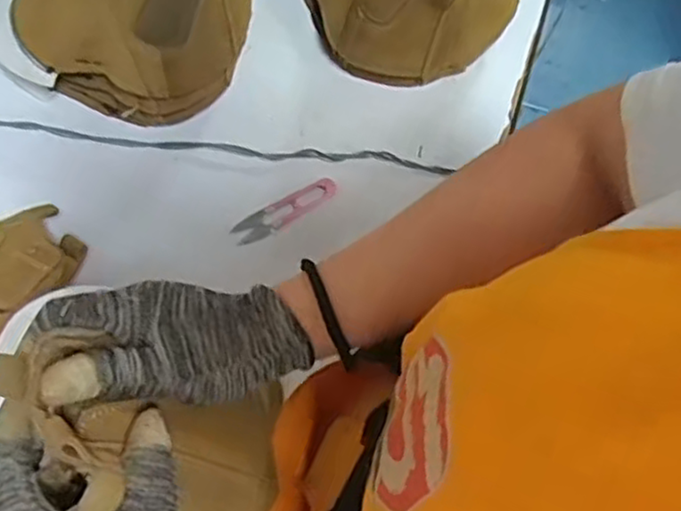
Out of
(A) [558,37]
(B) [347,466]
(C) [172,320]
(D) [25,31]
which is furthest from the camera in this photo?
(A) [558,37]

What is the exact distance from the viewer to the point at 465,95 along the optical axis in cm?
70.0

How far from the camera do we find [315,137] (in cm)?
66.6

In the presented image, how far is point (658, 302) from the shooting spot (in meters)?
0.225

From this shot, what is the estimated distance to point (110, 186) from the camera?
0.642 metres

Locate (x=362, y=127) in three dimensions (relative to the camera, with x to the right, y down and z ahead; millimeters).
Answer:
(20, -121, 677)

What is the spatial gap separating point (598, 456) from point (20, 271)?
1.475ft

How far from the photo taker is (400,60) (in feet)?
2.117

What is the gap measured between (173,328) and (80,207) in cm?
32.4

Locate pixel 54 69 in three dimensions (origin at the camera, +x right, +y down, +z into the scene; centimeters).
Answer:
(-24.7, -16.0, 59.8)

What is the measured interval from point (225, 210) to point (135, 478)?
35.9cm

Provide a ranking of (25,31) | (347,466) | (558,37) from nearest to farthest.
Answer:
(347,466) < (25,31) < (558,37)

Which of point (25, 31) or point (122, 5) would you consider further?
point (25, 31)

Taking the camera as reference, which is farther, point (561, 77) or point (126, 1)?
point (561, 77)

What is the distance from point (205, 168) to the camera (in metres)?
0.652

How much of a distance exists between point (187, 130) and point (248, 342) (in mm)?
336

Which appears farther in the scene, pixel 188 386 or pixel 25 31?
pixel 25 31

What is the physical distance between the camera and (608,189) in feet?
1.155

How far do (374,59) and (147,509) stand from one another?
0.457 metres

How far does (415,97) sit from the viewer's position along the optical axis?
0.692 meters

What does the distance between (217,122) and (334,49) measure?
0.129 m

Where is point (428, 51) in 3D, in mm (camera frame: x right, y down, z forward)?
(76, -180, 634)

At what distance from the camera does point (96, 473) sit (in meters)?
0.324
